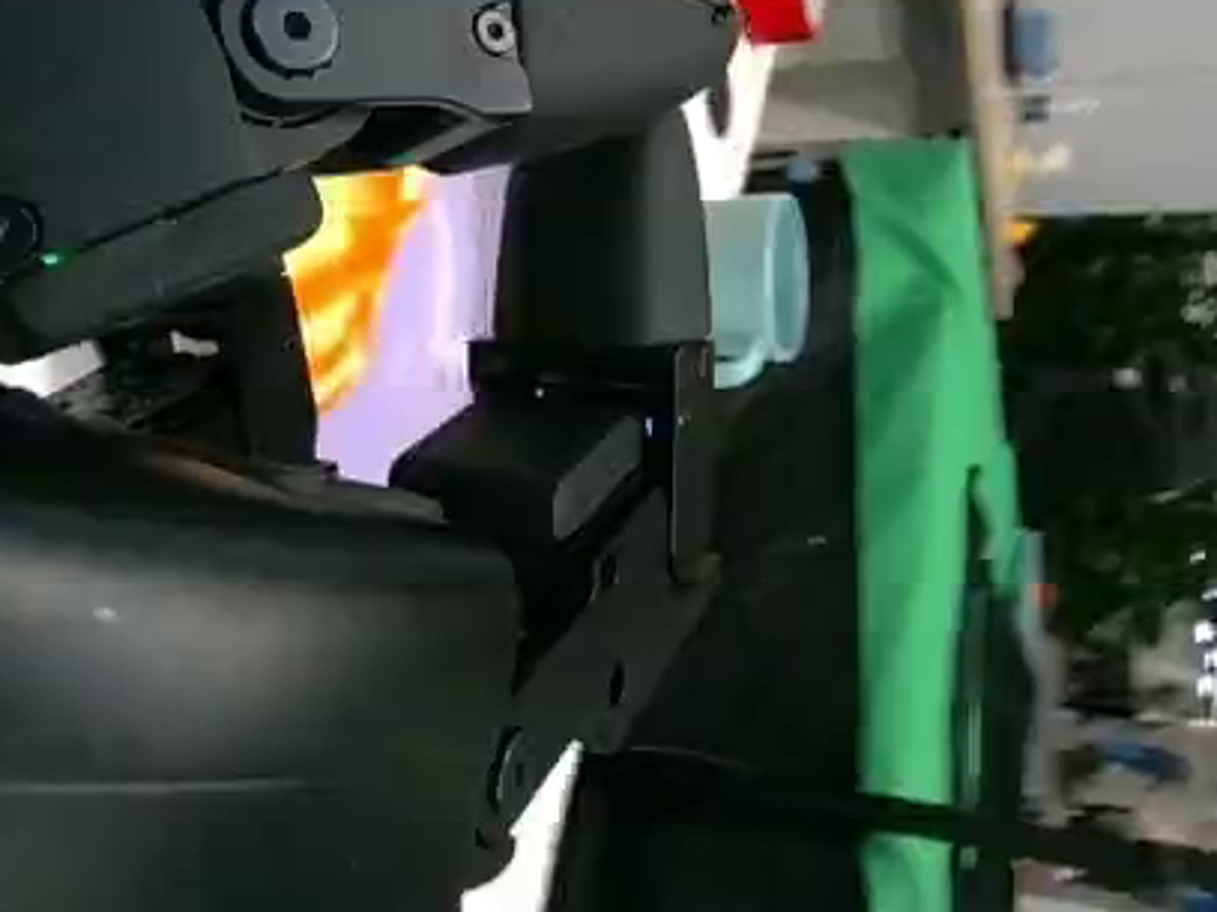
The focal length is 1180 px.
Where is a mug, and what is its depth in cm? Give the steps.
Pixel: (766, 267)
Edges: (754, 195), (764, 368)
Span in the image = sqrt((764 - 754)^2 + (368 - 195)^2) = 173 px
Physical span: about 8.1 cm
Depth = focal length * physical span / span in the image = 1180 * 8.1 / 173 = 55.2 cm
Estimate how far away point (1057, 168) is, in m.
2.677
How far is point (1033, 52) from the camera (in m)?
2.380
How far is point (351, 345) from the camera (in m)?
0.370
